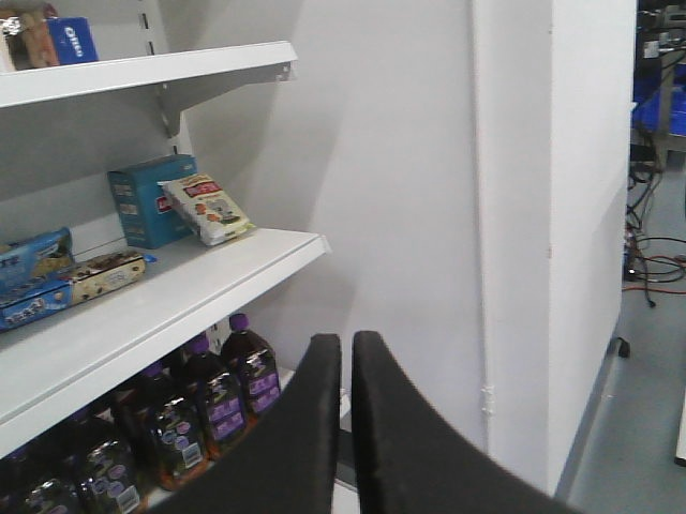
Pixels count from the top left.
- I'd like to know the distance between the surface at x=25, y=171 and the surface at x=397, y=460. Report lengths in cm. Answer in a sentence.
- It comes to 94.0 cm.
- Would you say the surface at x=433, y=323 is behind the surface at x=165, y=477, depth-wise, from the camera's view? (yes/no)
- yes
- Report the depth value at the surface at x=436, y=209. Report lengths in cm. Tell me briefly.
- 96.6 cm, roughly.
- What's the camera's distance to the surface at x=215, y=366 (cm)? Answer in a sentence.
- It's about 84.1 cm away.
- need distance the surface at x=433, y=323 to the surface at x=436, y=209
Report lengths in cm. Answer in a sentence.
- The distance is about 24.5 cm.
